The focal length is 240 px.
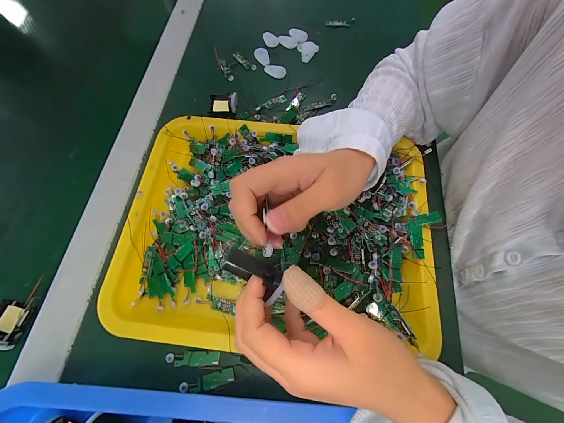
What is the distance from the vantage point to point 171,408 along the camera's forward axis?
0.199m

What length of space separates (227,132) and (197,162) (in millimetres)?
55

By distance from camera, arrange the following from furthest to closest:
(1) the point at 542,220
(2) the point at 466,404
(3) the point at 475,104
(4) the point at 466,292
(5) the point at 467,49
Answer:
(4) the point at 466,292
(3) the point at 475,104
(5) the point at 467,49
(1) the point at 542,220
(2) the point at 466,404

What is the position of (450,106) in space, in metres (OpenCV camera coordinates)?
(0.171, -0.107, 0.245)

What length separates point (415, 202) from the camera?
268 mm

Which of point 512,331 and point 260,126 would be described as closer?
point 512,331

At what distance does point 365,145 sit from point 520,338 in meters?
0.219

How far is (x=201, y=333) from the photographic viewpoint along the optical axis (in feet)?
0.746

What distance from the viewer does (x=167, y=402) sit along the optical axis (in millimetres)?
201

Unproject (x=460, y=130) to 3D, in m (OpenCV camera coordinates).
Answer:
(0.192, -0.088, 0.261)

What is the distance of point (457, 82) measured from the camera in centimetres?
22.5

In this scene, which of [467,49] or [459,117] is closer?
[467,49]

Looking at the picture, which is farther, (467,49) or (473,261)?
(473,261)

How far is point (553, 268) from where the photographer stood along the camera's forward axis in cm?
17.8

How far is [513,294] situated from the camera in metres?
0.208

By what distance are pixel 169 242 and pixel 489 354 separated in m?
0.351

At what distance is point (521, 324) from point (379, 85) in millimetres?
262

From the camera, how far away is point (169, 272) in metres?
0.265

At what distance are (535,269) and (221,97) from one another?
0.403 m

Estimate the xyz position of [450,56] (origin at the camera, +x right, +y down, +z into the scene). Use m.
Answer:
(0.154, -0.142, 0.222)

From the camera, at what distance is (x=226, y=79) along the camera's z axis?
39.0 centimetres

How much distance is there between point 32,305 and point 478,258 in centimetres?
47.4

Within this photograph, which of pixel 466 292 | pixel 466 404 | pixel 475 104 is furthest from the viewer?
pixel 466 292
